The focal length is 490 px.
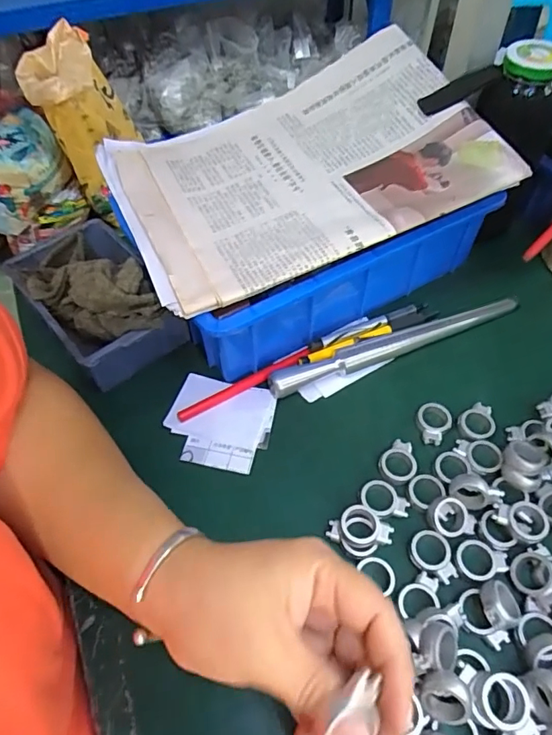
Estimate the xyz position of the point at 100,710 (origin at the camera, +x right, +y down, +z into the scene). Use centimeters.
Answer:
(-10.0, 19.5, 28.0)

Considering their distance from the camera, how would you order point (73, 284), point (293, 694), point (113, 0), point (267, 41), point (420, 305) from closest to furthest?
point (293, 694) → point (73, 284) → point (420, 305) → point (113, 0) → point (267, 41)

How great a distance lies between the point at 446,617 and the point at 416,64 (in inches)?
16.70

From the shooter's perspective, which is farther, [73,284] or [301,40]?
[301,40]

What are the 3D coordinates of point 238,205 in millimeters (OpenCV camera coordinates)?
(-30, -130, 395)

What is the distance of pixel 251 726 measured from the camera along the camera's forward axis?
27.9 centimetres

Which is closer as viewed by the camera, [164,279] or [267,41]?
[164,279]

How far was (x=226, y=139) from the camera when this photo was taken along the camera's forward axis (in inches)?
17.49

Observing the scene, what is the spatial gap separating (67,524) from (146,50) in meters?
2.332

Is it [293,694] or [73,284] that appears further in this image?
[73,284]

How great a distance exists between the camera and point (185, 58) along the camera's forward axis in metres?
2.012

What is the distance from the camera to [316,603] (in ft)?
0.706

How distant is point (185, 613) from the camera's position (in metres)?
0.213

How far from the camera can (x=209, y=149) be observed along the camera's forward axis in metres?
0.444

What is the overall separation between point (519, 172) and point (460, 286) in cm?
11.7

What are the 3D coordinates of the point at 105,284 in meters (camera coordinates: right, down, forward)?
(-0.126, -0.061, 0.364)

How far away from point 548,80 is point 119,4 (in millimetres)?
1909

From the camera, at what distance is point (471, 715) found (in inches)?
10.20

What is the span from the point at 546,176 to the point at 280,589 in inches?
17.50

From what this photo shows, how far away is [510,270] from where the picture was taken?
18.70 inches

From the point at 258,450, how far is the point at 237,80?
1993mm

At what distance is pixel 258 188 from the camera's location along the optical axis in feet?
1.321

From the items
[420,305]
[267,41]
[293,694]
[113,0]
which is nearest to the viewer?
[293,694]
